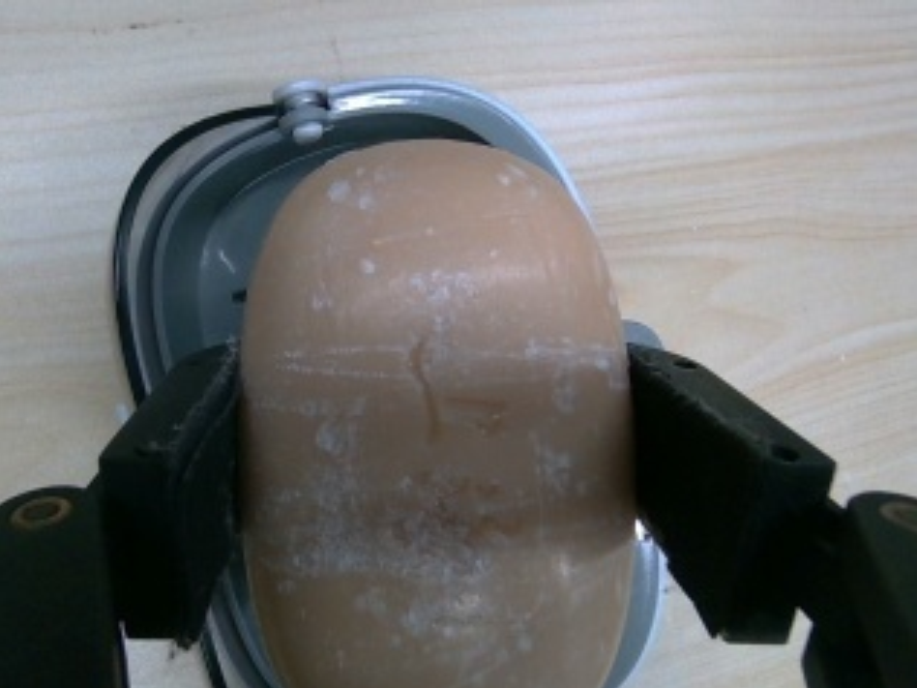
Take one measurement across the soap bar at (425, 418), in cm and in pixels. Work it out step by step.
Real size: about 5.4 cm
Edge pixels: (242, 418), (628, 418)
Size in the image = 628 - 242 = 386 px
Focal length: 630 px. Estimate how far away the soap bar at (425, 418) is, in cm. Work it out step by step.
Distance = focal length * real size / size in the image = 630 * 5.4 / 386 = 8.8 cm
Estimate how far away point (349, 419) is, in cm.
8.2
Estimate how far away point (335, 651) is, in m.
0.081
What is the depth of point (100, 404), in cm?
15.1
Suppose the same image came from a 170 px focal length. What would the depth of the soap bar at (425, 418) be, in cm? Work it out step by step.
Distance = focal length * real size / size in the image = 170 * 5.4 / 386 = 2.4 cm
